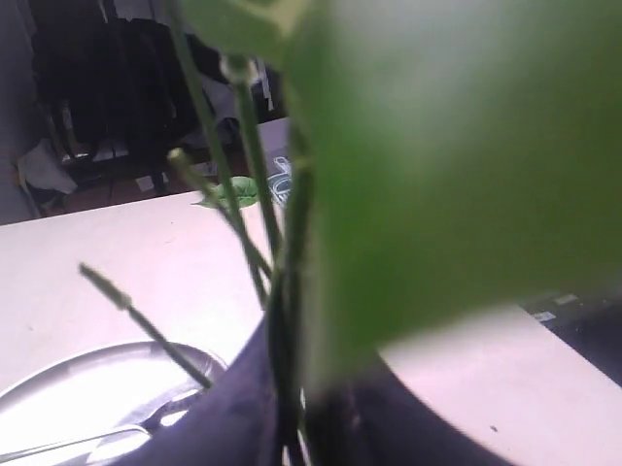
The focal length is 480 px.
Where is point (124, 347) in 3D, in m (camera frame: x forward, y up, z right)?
(0.381, -0.106, -0.146)

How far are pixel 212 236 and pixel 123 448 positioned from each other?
327 mm

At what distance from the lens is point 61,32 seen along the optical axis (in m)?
1.98

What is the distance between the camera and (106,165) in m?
1.98

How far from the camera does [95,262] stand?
23.27 inches

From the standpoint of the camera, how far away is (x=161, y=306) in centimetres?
46.5

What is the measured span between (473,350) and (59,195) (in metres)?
1.90

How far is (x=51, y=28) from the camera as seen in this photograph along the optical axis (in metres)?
1.98

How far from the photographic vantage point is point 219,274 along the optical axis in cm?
50.5

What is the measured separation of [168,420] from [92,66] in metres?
1.99

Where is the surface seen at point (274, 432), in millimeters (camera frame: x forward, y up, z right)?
(66, -30, -5)

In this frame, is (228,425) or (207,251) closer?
(228,425)

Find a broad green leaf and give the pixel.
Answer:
[456, 164]

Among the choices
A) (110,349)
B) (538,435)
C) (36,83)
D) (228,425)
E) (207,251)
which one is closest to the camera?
(228,425)

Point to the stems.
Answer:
[282,320]

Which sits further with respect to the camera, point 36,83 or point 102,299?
point 36,83

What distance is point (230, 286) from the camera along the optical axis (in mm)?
475

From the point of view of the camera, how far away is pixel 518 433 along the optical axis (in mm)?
269

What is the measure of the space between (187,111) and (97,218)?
56.06 inches
